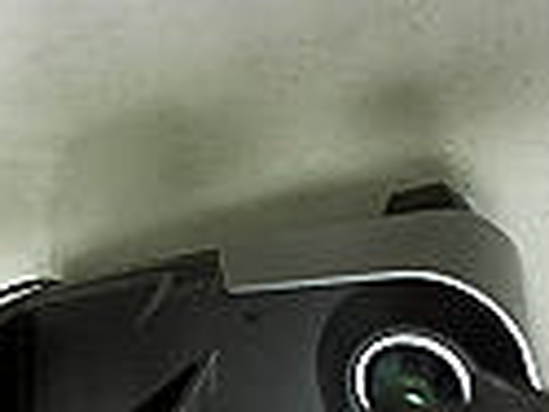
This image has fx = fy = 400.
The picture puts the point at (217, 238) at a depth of 55.3 centimeters.
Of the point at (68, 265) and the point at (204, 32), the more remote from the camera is the point at (68, 265).
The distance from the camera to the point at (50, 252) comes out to 67.1 centimeters.
